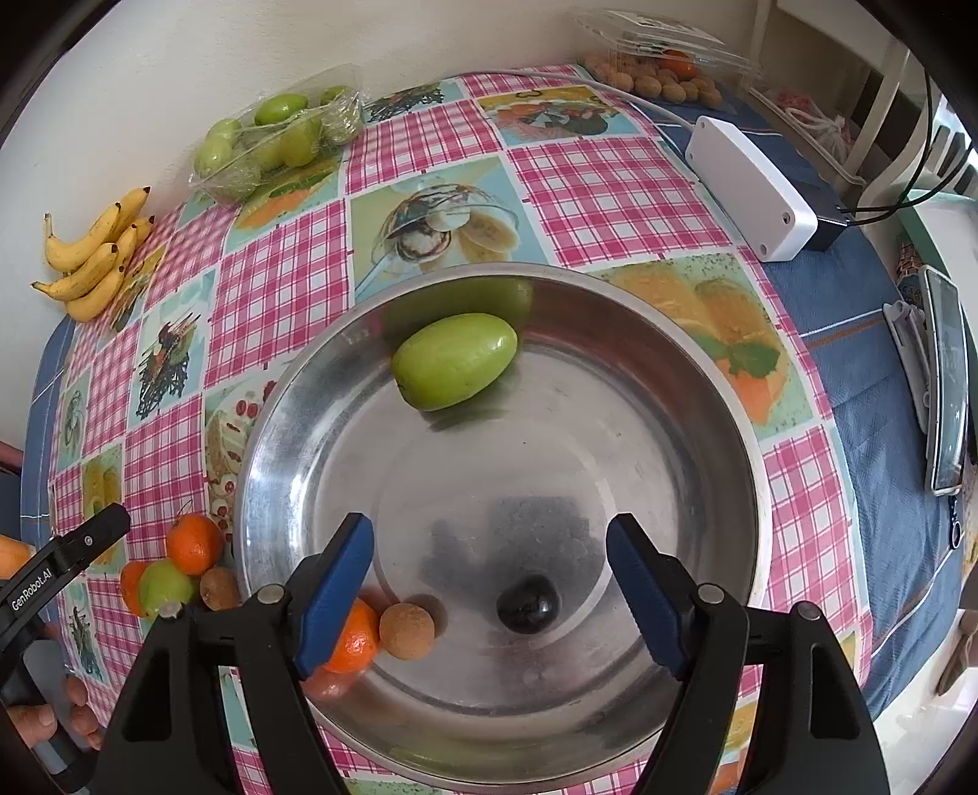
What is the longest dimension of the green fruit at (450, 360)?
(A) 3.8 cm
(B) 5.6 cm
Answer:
(B) 5.6 cm
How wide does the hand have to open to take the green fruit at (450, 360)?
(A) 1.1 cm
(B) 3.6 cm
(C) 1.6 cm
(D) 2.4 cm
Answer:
(B) 3.6 cm
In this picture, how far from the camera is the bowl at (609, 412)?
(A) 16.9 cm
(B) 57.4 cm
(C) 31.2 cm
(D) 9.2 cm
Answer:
(A) 16.9 cm
